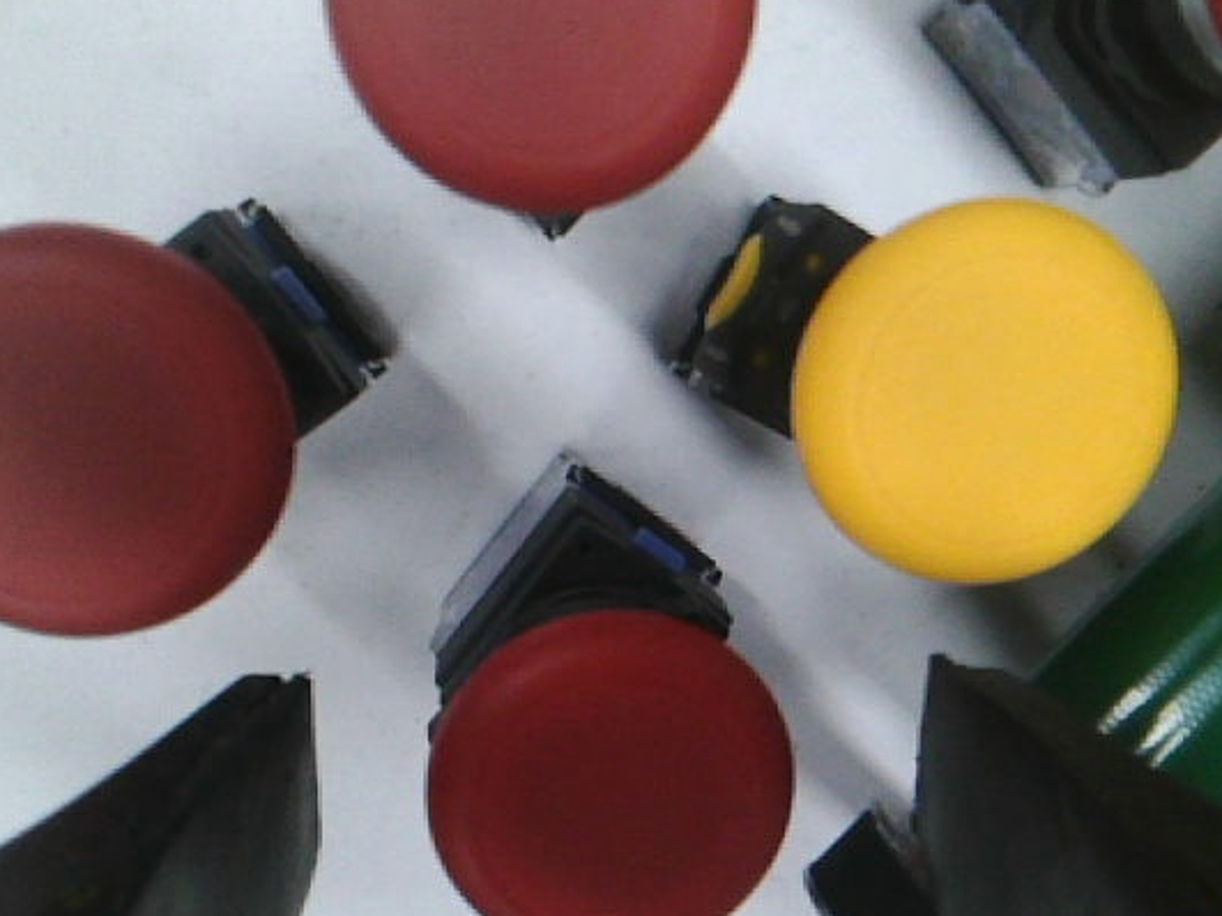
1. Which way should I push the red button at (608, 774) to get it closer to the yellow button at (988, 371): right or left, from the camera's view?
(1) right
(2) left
1
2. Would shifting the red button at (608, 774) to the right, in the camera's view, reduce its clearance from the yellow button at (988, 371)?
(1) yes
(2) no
1
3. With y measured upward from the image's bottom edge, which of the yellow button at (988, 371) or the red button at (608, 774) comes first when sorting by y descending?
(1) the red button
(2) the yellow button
2
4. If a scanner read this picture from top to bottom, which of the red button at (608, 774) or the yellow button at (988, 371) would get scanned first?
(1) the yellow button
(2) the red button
1
